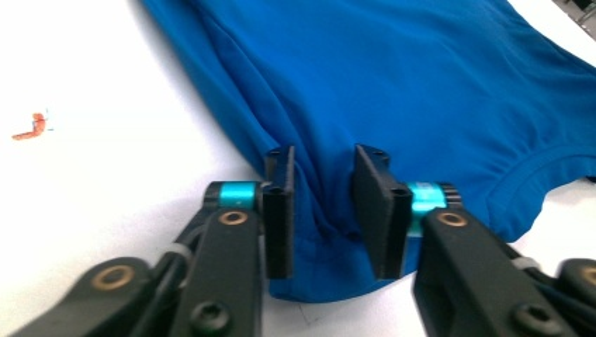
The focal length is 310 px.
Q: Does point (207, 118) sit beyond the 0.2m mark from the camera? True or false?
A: False
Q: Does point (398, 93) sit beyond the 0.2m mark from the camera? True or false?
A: False
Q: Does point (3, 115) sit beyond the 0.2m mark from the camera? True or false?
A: False
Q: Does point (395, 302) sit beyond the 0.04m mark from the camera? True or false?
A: True
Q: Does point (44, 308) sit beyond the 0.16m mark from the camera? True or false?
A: False
